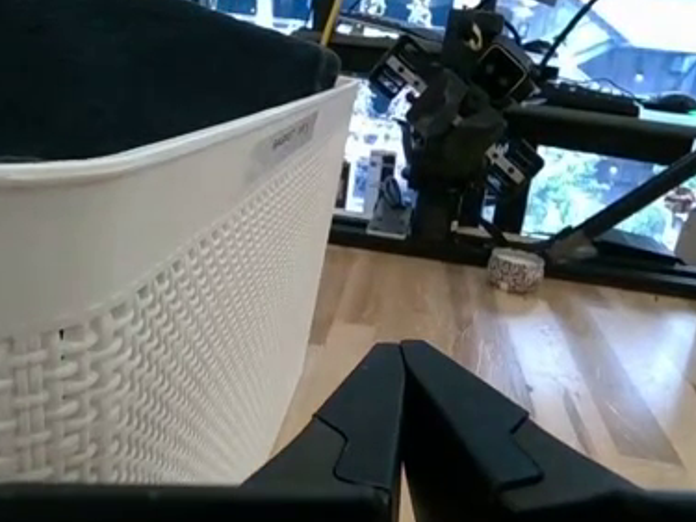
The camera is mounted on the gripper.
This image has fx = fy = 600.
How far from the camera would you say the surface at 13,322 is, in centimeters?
9.5 centimeters
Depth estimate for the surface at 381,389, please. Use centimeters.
8.0 centimeters
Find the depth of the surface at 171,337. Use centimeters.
14.1 centimeters
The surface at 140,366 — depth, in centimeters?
12.4 centimeters
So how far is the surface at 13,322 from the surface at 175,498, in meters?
0.074 meters
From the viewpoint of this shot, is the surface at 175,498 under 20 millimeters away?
no
